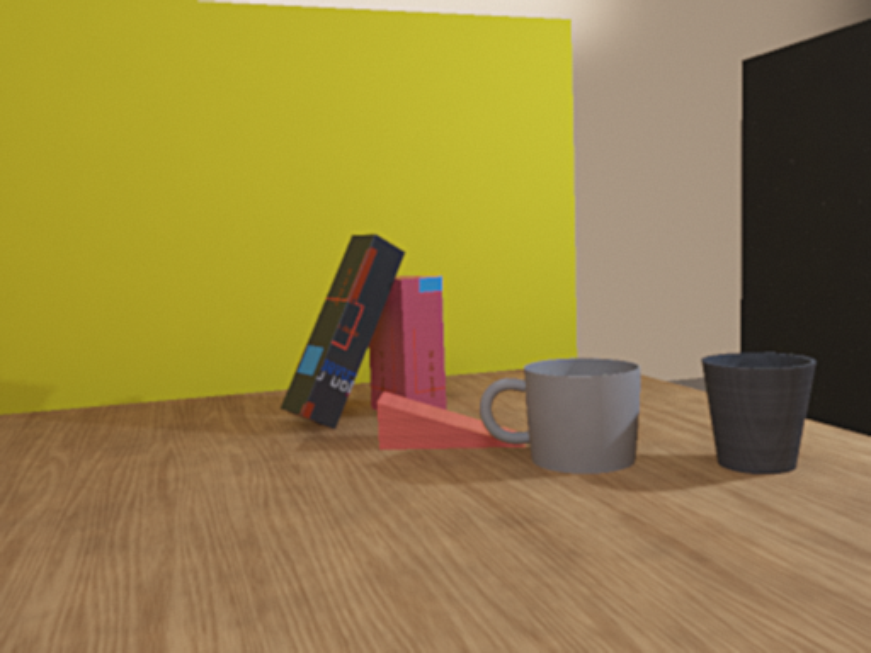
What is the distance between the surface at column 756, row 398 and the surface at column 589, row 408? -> 11.7 cm.
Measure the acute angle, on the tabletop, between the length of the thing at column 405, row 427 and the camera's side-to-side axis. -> 3°.
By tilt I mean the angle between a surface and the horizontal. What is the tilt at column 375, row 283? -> 90°.
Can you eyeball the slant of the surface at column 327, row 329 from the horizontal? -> 62°.
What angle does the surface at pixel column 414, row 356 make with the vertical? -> 0°.
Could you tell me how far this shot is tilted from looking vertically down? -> 84°.
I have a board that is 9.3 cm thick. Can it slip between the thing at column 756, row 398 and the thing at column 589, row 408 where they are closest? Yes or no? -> No.
